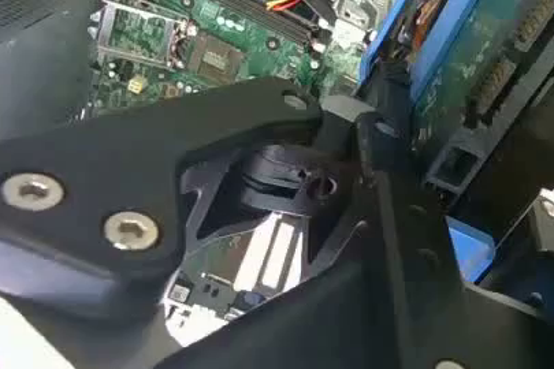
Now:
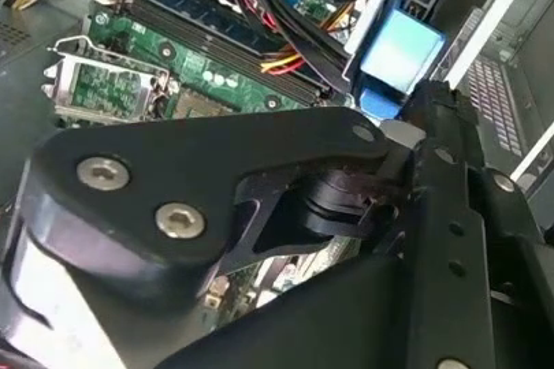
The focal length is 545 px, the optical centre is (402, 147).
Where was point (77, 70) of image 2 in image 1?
[114, 16]
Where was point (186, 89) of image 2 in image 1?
[202, 33]
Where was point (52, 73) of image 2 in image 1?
[97, 17]
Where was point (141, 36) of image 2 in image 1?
out of view
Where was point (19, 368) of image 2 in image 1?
hidden
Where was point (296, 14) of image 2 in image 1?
out of view
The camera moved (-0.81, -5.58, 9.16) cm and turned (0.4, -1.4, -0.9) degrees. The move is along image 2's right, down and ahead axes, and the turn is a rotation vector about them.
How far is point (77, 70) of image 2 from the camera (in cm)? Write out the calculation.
Match in image 1: (114, 16)
Lens distortion: small
Corrected for the turn = (114, 16) rotated by (-0.4, 1.4, 0.9) degrees = (133, 17)
Shift in x = 133 - 77 = 56 px
Pixels from centre = 133 - 402 = -269 px
Depth = (focal length * move right - pixels from centre * move ahead) / shift = (545 * (-0.81) - (-269) * 9.16) / 56 = (-441.45 - (-2464.04)) / 56 = 2022.59 / 56 = 36.1 cm
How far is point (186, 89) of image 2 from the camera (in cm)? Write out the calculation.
Match in image 1: (202, 33)
Lens distortion: small
Corrected for the turn = (202, 33) rotated by (-0.4, 1.4, 0.9) degrees = (219, 35)
Shift in y = 35 - 89 = -54 px
Pixels from centre = 35 - 147 = -112 px
Depth = (focal length * move down - pixels from centre * move ahead) / shift = (545 * (-5.58) - (-112) * 9.16) / (-54) = (-3041.1 - (-1025.92)) / (-54) = -2015.18 / (-54) = 37.3 cm
